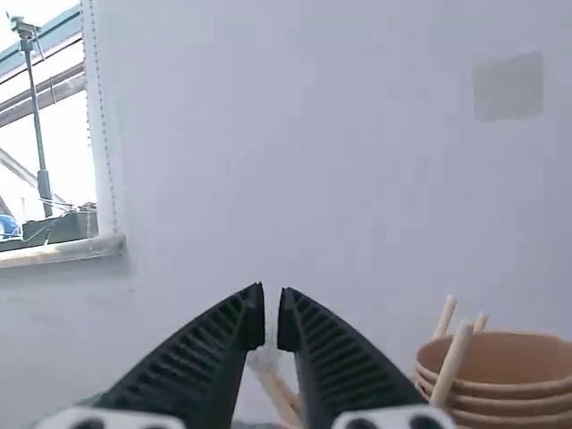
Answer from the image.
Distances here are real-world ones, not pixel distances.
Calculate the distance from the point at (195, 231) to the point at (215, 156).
4.6 inches
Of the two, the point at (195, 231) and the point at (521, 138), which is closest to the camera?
the point at (521, 138)
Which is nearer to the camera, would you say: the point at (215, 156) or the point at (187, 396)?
the point at (187, 396)
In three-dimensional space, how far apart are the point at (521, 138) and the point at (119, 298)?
25.2 inches
